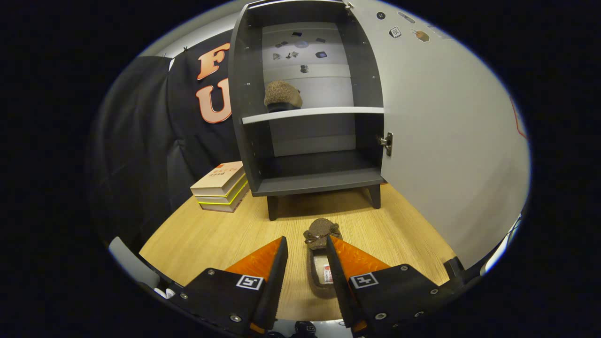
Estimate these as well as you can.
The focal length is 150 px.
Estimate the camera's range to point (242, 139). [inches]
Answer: 11.8 inches or so.
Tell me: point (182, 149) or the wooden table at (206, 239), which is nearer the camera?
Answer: The closer one is the wooden table at (206, 239).
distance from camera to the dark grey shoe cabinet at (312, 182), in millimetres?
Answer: Around 373 millimetres.
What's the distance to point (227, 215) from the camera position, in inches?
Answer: I'd say 17.4 inches.
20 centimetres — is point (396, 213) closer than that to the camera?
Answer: no
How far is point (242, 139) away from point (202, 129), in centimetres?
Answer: Estimated: 71.9 centimetres.
